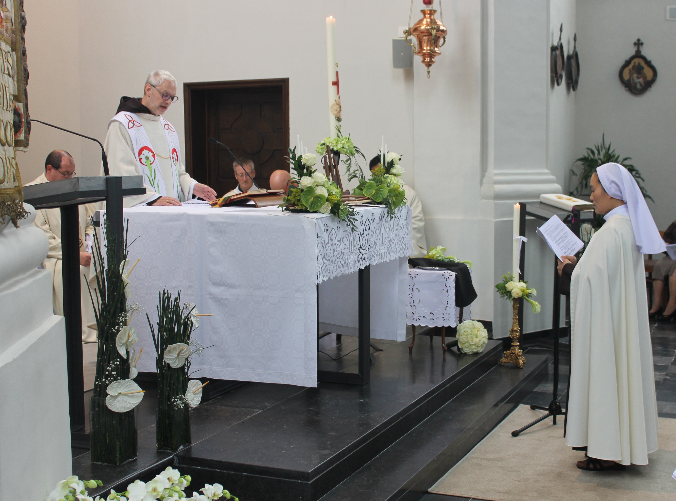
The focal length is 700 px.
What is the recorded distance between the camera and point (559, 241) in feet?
13.5

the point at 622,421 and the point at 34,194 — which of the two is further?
the point at 622,421

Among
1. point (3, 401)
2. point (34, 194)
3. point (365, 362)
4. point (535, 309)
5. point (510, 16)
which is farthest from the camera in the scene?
point (510, 16)

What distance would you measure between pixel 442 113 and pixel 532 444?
11.7 ft

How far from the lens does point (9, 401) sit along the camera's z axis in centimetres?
132

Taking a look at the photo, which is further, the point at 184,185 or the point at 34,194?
the point at 184,185

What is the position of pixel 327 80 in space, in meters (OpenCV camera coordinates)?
(-0.12, -1.83, 7.58)

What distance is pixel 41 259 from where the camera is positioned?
1606 mm

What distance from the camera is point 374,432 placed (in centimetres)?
366

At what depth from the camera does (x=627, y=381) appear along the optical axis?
12.5ft

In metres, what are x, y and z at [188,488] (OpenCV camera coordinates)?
(-0.69, 1.10, 3.24)

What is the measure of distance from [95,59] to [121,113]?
4.18m

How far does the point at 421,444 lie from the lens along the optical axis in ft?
12.9

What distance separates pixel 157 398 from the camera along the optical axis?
3311 mm

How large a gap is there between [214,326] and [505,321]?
395 centimetres

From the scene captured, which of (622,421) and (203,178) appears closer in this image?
(622,421)

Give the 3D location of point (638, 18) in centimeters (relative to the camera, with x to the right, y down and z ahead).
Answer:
(423, -327, 992)

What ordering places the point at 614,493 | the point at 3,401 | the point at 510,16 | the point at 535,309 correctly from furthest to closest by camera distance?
the point at 510,16 > the point at 535,309 > the point at 614,493 > the point at 3,401

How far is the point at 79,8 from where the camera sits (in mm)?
8211

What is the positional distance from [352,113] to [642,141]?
4910 millimetres

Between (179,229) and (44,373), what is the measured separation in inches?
86.1

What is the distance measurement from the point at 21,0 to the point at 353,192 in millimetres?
2886

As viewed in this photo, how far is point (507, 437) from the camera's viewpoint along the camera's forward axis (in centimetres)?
455
